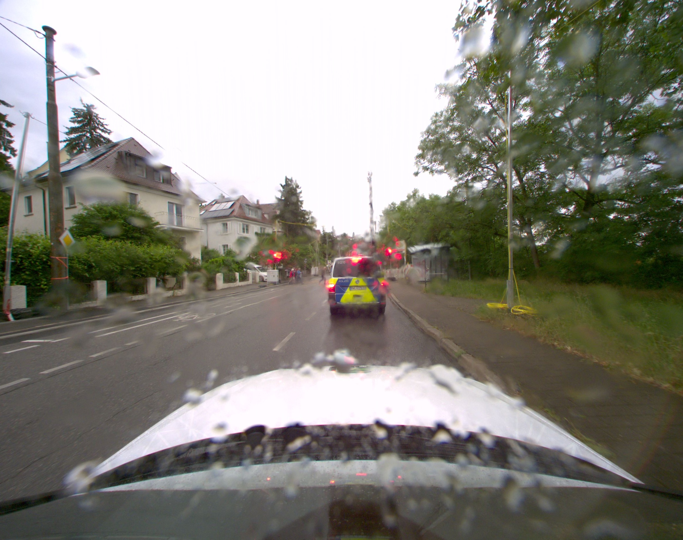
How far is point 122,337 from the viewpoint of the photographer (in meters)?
5.82

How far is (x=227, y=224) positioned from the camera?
116 ft

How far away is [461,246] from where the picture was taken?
66.4 feet

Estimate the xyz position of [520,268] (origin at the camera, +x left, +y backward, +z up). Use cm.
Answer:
(-1019, -1496, -2)

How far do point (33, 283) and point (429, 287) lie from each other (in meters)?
15.9

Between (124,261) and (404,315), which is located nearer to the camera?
(404,315)

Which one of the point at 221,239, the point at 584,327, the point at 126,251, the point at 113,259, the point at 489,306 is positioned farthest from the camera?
the point at 221,239

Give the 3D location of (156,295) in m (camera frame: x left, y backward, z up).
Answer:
(9.64, -12.99, -1.36)

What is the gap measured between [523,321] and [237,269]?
21.2 metres

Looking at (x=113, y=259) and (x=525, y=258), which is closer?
(x=113, y=259)

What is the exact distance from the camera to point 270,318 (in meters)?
8.06

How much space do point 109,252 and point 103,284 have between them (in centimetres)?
129

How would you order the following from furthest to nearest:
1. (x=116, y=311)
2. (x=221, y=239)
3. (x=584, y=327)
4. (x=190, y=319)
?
(x=221, y=239)
(x=116, y=311)
(x=190, y=319)
(x=584, y=327)

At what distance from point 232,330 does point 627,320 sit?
28.3ft

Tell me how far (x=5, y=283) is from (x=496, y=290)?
17528mm

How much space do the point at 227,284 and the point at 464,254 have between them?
1775 cm

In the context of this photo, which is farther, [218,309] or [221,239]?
[221,239]

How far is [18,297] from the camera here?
784cm

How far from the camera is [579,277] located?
41.7ft

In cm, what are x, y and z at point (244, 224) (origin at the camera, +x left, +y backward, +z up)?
(1485, -3730, 630)

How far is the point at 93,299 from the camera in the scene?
33.2ft

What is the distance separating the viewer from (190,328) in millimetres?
6715

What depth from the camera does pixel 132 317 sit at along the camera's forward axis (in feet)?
28.0
